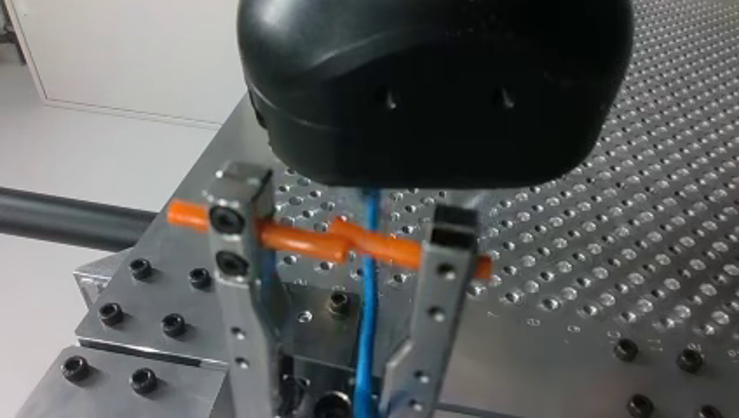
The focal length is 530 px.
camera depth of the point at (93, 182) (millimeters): 1355
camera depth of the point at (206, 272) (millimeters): 267
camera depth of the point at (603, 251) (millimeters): 310
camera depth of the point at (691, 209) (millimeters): 348
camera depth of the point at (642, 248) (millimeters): 316
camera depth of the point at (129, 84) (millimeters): 1514
